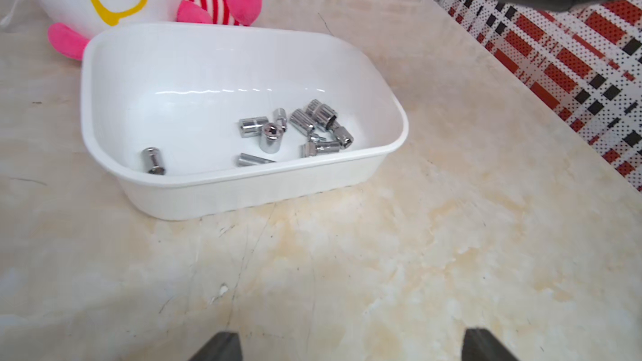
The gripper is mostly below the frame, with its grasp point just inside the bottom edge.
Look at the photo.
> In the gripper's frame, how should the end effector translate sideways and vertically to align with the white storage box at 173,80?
Left: 169 mm, up: 32 mm.
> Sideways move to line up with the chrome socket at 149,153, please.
Left: 160 mm.
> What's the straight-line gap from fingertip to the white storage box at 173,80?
291 mm.
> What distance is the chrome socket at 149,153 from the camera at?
242 mm.
